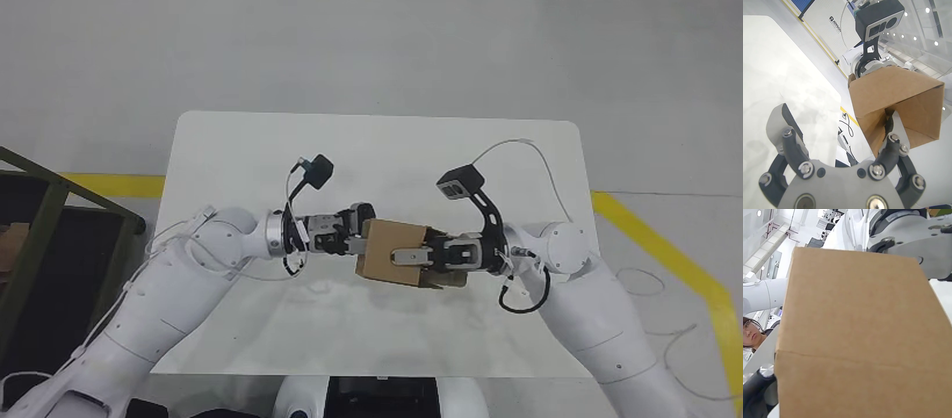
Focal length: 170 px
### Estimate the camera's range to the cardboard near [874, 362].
0.066 meters

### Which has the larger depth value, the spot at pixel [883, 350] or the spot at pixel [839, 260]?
The spot at pixel [839, 260]

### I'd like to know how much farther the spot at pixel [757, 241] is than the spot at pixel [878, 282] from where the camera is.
5.854 meters

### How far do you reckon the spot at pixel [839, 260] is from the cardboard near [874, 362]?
0.066 meters

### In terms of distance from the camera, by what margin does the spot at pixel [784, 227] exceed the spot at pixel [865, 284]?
6.265 meters

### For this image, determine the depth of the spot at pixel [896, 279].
0.108 meters

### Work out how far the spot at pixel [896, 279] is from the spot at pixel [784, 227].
7.584 meters

